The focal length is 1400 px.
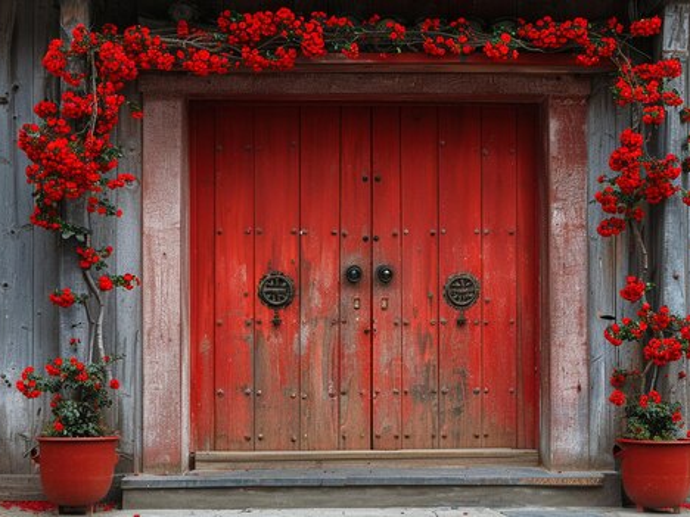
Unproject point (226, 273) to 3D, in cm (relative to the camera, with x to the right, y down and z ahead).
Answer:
(-67, 8, 798)

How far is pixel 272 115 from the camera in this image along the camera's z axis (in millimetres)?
8031

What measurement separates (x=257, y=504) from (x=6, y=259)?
1914 mm

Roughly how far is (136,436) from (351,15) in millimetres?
2604

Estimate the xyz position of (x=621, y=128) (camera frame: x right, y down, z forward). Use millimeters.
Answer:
(1550, -728, 7836)

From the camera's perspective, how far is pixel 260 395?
800cm

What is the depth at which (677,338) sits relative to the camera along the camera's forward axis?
741 cm

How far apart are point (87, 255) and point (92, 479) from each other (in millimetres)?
1163

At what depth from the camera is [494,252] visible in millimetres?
8066

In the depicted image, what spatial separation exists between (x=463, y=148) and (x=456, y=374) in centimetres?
131

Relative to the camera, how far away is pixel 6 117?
7710 mm

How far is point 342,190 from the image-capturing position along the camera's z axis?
8.02 meters

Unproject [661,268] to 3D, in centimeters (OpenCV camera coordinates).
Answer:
(172, 6, 759)

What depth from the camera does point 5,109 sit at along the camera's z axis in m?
7.71

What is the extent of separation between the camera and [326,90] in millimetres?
7764

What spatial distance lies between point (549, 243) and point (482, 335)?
2.22 ft

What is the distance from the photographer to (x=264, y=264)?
8.00 metres

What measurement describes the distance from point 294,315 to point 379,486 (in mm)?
1140
